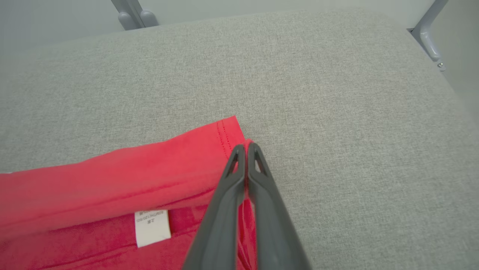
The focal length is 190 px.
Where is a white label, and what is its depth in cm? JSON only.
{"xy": [151, 228], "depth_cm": 14.7}
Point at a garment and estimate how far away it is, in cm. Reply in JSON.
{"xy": [112, 179], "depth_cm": 16.0}
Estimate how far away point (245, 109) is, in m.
0.20
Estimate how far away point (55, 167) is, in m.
0.17
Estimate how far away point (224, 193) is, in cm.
7.2
